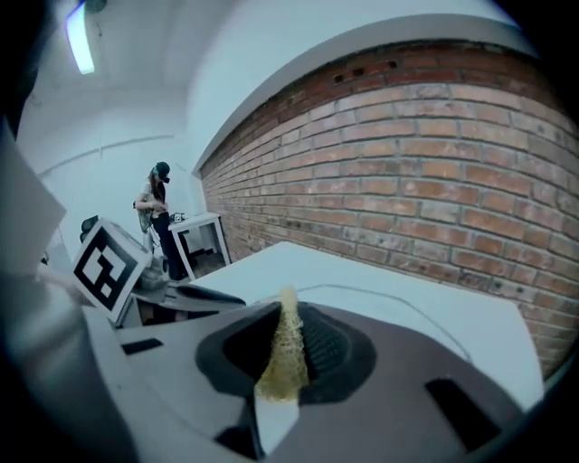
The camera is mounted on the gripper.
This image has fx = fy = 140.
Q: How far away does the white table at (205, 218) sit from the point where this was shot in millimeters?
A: 1411 mm.
